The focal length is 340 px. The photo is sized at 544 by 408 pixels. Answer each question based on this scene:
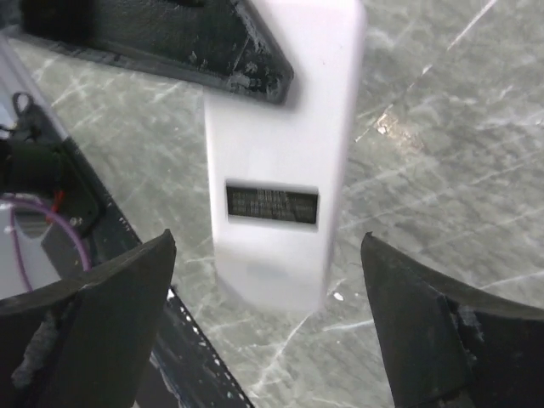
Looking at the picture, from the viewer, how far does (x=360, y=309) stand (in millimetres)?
274

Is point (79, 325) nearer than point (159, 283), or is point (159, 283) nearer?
point (79, 325)

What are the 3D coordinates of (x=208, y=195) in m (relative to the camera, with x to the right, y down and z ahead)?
(-0.070, -0.006, 0.336)

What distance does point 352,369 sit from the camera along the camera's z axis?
0.904 feet

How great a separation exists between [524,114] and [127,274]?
0.269 meters

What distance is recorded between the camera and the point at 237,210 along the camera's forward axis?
0.137 meters

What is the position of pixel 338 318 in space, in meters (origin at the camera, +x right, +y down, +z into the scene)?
(0.051, 0.098, 0.281)

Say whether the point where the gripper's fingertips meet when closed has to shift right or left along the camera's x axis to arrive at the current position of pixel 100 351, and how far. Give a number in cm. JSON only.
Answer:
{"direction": "left", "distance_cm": 4.3}

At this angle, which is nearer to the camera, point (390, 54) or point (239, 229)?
point (239, 229)

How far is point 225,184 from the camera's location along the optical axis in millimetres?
132

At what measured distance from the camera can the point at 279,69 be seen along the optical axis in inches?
4.02

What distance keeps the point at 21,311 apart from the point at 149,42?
82 millimetres

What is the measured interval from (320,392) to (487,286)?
161mm

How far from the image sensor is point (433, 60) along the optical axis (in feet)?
0.845

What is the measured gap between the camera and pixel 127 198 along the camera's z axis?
1.241ft

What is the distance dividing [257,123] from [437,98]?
197 mm

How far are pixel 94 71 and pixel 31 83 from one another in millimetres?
125

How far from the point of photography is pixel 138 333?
11.4cm

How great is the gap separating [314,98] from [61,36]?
0.079 metres

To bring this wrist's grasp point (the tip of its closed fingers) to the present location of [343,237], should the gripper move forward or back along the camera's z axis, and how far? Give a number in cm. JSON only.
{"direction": "forward", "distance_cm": 13.2}

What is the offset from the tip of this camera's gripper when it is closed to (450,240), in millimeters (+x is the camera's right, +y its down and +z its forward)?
(134, 10, 100)

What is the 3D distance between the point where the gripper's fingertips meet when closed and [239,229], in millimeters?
15

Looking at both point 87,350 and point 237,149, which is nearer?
point 87,350

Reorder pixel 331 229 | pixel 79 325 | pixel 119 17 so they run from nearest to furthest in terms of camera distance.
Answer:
1. pixel 79 325
2. pixel 119 17
3. pixel 331 229

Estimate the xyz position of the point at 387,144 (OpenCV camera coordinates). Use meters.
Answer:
(0.088, -0.047, 0.269)

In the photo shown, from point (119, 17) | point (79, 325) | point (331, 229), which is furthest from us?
point (331, 229)

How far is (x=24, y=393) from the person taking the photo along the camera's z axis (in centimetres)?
6.8
